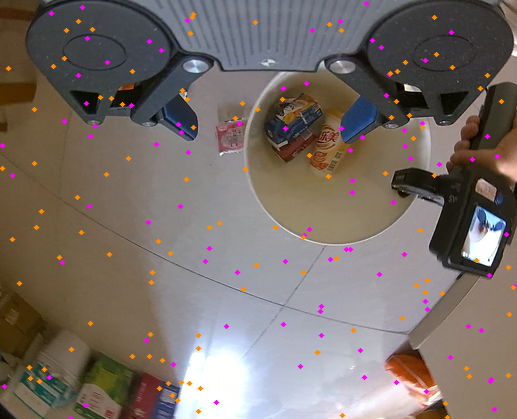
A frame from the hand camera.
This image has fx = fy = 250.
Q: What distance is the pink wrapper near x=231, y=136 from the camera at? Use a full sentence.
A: Looking through the camera, the pink wrapper near x=231, y=136 is about 50.6 cm away.
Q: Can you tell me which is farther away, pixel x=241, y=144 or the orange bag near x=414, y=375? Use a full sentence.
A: Between pixel x=241, y=144 and the orange bag near x=414, y=375, the greater distance from the camera belongs to the orange bag near x=414, y=375.
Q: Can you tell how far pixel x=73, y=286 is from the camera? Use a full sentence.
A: The camera sees pixel x=73, y=286 at a depth of 74.8 cm.
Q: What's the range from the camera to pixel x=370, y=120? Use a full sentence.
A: The camera sees pixel x=370, y=120 at a depth of 9.2 cm.
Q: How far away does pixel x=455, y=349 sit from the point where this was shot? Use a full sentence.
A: In this image, the depth of pixel x=455, y=349 is roughly 52.4 cm.
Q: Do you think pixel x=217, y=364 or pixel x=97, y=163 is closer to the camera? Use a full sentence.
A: Looking at pixel x=217, y=364 and pixel x=97, y=163, the camera sits closer to pixel x=97, y=163.
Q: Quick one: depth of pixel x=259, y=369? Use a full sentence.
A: The camera sees pixel x=259, y=369 at a depth of 83.8 cm.
